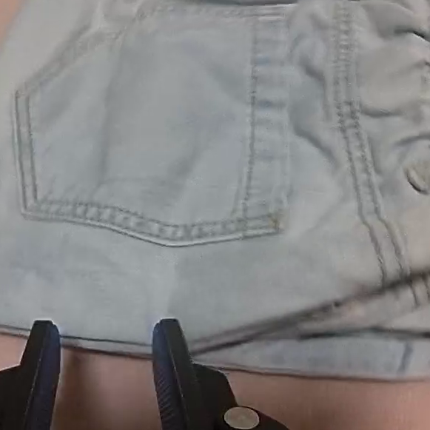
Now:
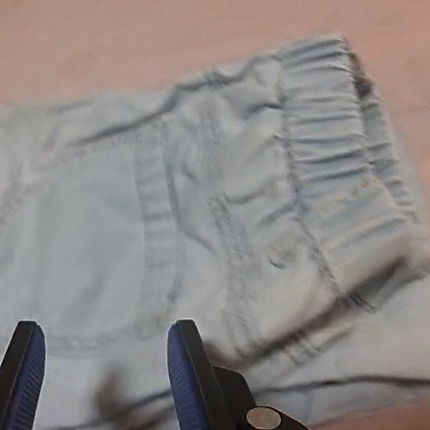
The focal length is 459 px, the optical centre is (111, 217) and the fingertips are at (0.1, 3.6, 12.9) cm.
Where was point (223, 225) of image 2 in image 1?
[350, 135]
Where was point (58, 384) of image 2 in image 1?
[130, 277]
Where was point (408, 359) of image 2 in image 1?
out of view
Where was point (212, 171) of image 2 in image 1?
[344, 75]
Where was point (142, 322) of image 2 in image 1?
[247, 217]
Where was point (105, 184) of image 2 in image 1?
[212, 51]
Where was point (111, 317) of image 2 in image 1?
[203, 205]
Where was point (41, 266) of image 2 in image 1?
[114, 124]
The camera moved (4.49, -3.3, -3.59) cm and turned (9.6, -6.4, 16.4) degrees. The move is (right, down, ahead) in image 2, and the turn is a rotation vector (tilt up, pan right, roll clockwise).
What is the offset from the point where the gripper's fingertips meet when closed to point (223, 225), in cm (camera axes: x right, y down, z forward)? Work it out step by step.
Same point in image 1: (350, 135)
Lens distortion: too large to triangulate
Depth by eye: about 16.5 cm
Right of the camera = (x - centre x) * depth / focal length = (223 - 111) * 16.5 / 459 = 4.0 cm
Down from the camera = (y - centre y) * depth / focal length = (225 - 217) * 16.5 / 459 = 0.3 cm
From the fingertips = (right, down, depth) - fingertips = (4.0, 0.3, 16.5) - (0.1, 3.6, 12.9) = (3.9, -3.3, 3.6) cm
Would the fingertips close on that exact spot? no
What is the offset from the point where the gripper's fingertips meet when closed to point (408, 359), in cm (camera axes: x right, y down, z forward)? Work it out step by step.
Same point in image 1: out of view, so can't triangulate
Depth by eye: about 11.9 cm
Right of the camera: about 9.5 cm
Down from the camera: about 4.5 cm
From the fingertips = (right, down, depth) - fingertips = (9.5, 4.5, 11.9) - (0.1, 3.6, 12.9) = (9.4, 0.9, -1.0) cm
Would the fingertips close on that exact spot? no
